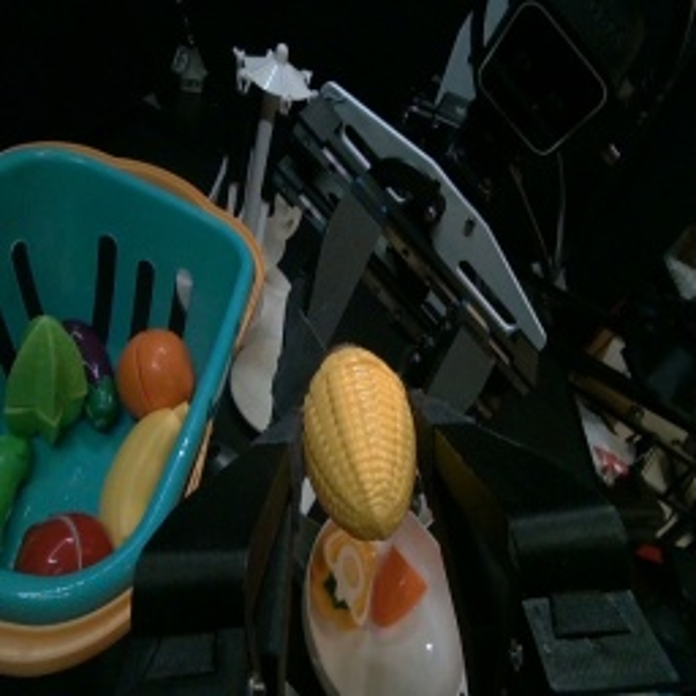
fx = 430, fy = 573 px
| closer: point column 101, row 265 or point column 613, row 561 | point column 613, row 561 |
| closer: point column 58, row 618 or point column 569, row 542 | point column 569, row 542 |
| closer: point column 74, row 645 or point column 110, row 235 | point column 74, row 645 |
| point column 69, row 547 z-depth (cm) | 19.7 |
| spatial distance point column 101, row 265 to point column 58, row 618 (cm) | 18.3 |
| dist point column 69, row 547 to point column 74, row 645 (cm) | 7.9 |
